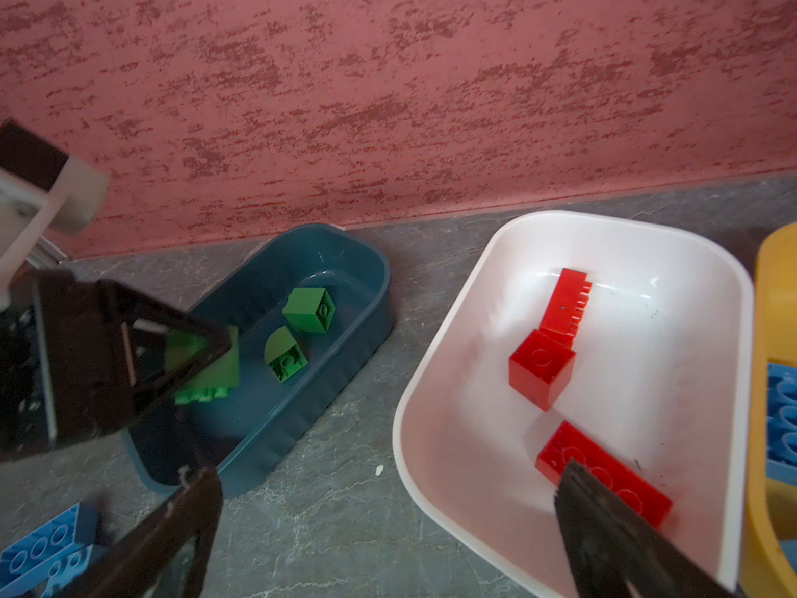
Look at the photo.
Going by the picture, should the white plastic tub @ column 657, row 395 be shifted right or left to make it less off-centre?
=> left
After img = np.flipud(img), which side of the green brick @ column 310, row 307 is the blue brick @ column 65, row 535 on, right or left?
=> left
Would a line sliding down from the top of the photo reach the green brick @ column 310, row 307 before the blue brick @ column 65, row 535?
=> yes
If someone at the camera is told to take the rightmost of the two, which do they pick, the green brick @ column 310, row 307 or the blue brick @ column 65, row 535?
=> the green brick
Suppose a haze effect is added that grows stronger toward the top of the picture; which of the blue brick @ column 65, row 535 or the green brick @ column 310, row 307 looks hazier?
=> the green brick
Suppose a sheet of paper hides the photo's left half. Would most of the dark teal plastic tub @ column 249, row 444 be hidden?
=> yes
